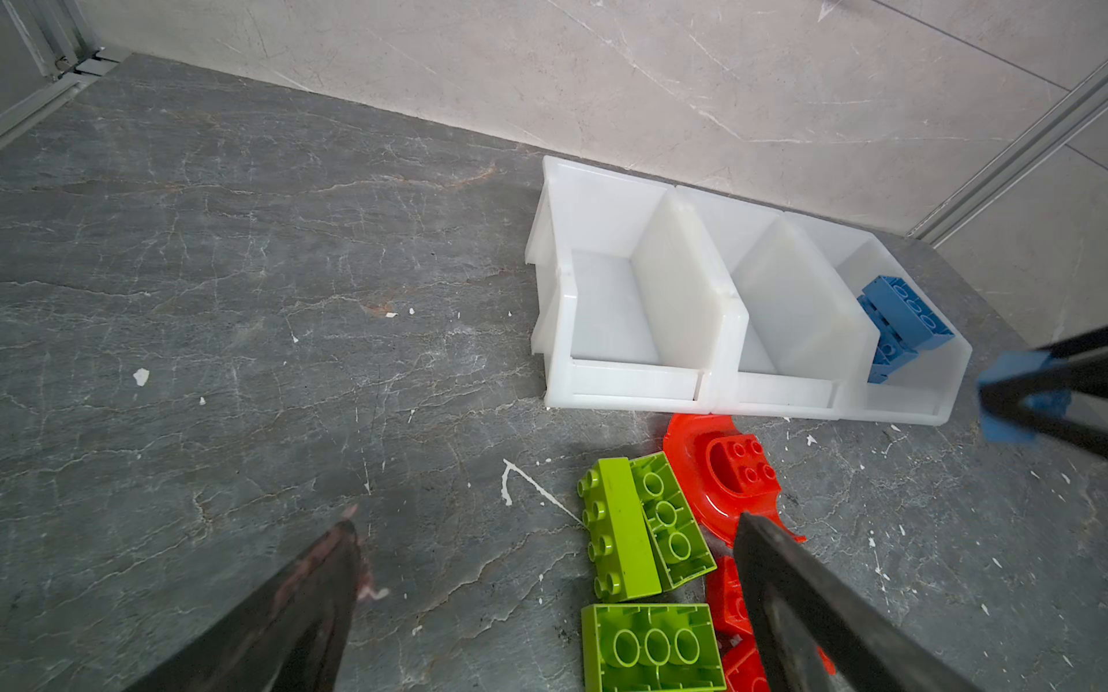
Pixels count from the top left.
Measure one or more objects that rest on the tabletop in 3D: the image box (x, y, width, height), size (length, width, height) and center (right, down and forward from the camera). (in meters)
green toy block: [577, 458, 84, 144], [0.062, 0.028, 0.033], [0.029, 0.095, 0.217] m

